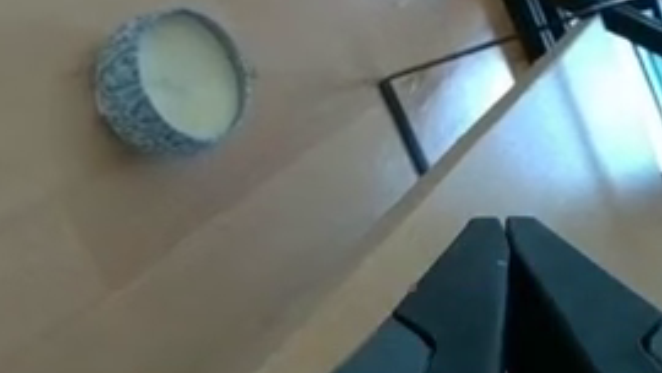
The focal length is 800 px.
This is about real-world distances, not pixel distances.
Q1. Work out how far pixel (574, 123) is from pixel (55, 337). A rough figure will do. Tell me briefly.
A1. ~226 millimeters

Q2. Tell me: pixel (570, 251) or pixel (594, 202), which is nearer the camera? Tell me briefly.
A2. Pixel (570, 251) is in front.

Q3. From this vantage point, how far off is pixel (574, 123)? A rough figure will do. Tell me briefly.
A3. It's roughly 342 millimeters from the lens.

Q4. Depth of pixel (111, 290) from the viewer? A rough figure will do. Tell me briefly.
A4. That's 332 millimeters.

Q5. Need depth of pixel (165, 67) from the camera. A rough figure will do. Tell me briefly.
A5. Roughly 332 millimeters from the viewpoint.

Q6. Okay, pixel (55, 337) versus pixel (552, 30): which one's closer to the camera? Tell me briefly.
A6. Pixel (55, 337).

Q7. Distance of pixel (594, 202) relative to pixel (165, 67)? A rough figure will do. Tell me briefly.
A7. My estimate is 191 millimeters.

